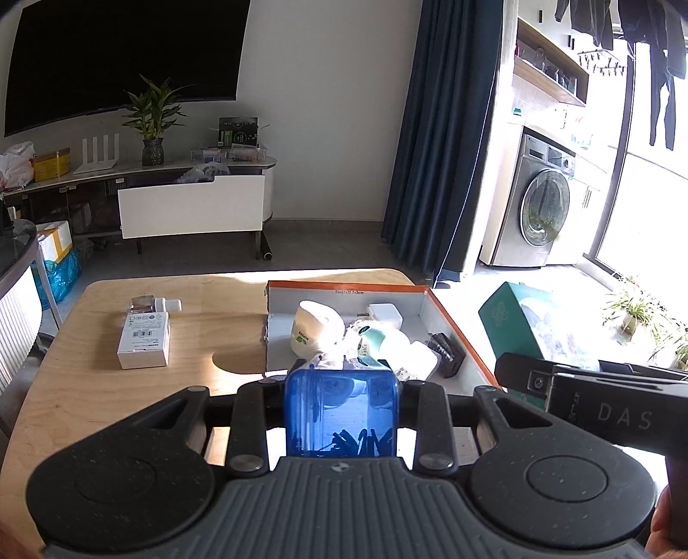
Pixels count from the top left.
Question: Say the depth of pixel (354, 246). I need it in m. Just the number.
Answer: 1.481

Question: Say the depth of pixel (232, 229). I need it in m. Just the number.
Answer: 1.058

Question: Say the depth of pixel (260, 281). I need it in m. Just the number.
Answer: 0.438

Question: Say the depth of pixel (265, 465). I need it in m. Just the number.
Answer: 0.061

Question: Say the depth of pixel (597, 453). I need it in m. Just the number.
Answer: 0.051

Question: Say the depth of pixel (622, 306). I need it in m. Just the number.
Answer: 1.208

